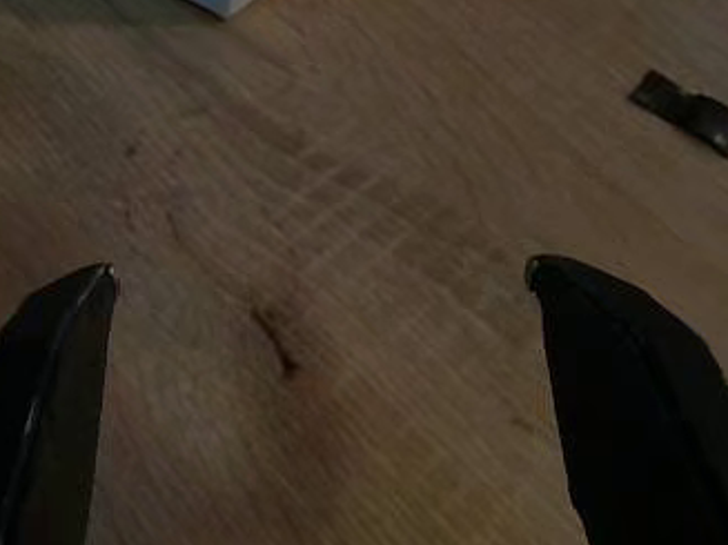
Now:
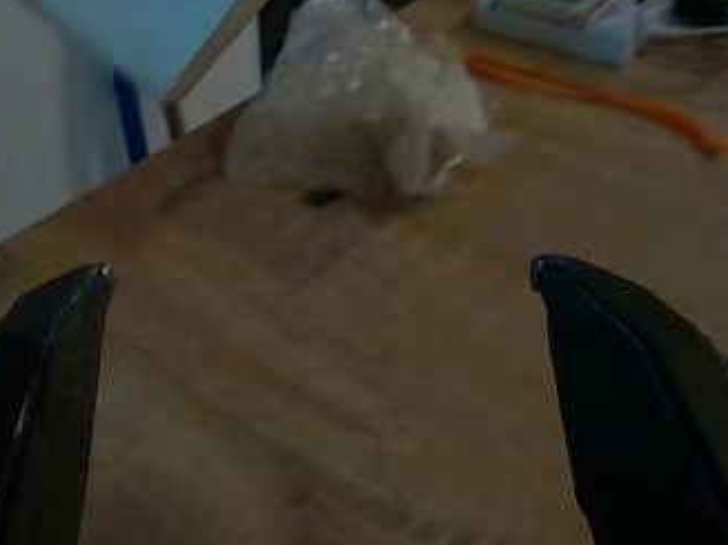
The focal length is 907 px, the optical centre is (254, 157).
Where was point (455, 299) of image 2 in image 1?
out of view
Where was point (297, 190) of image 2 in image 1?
out of view
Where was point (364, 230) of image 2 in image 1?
out of view
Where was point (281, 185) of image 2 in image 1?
out of view
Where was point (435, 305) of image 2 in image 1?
out of view
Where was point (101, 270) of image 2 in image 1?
on the gripper
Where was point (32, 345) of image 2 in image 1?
on the gripper
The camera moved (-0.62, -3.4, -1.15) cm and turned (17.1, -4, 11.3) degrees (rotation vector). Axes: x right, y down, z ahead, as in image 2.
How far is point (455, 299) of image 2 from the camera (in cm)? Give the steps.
In image 1: out of view, so can't triangulate
Estimated depth ≈ 32.5 cm
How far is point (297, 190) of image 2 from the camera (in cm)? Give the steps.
In image 1: out of view, so can't triangulate
Estimated depth ≈ 38.5 cm
